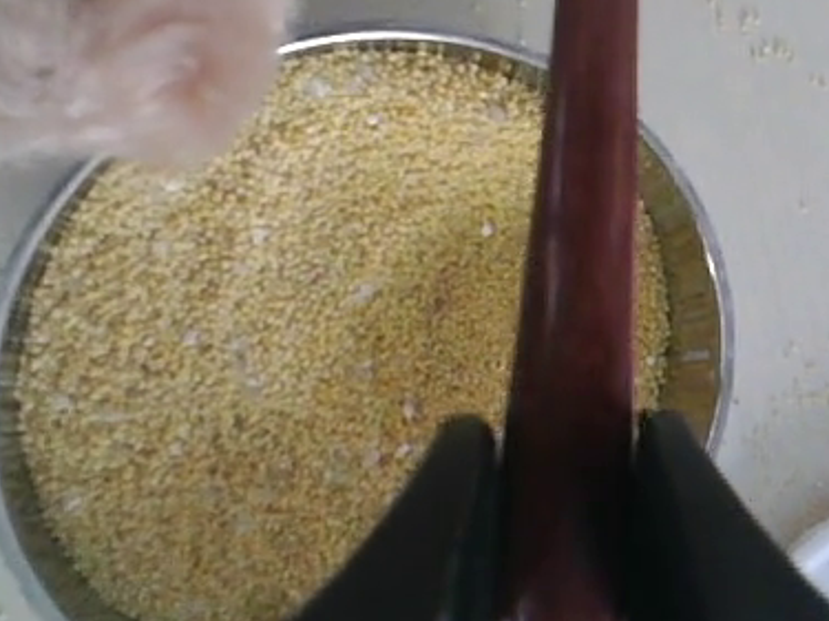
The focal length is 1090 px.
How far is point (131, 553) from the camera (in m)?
0.204
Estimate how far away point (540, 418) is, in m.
0.105
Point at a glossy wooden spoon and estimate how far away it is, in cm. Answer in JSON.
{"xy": [569, 396], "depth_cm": 10.5}
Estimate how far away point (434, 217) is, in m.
0.228
